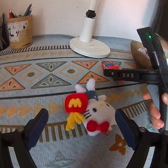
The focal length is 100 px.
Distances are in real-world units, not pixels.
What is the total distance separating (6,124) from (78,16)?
1.407ft

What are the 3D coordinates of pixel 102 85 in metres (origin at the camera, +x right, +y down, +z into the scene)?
(0.044, 0.004, 0.221)

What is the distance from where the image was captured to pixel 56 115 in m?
0.149

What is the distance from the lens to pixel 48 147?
0.109m

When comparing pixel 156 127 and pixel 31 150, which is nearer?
pixel 31 150

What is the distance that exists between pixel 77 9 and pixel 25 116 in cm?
40.4

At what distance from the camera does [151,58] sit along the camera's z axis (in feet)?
0.412

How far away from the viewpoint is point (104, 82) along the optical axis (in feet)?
0.752

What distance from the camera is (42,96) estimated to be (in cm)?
16.7

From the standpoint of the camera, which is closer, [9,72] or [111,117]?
[111,117]

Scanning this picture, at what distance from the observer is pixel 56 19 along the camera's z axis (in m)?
0.308

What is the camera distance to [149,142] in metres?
0.052

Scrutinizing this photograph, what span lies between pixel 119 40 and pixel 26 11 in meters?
0.461

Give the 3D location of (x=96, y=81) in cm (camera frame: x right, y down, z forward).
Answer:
(3.0, -0.5, 22.5)

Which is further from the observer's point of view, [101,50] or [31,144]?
[101,50]

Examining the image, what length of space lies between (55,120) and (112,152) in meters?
0.108

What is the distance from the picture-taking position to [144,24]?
41.1 cm
